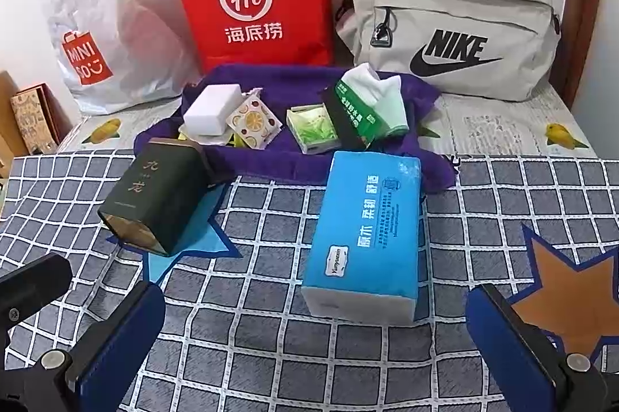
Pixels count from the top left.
Q: What would you say the width of the blue tissue pack @ (366, 234) is in mm?
A: About 85 mm
Q: Of the purple towel @ (275, 160) and the checked cloth @ (308, 396), which one is farther from the camera?
A: The purple towel
Q: camera to the blue tissue pack @ (366, 234) distance pls
Answer in mm.
A: About 281 mm
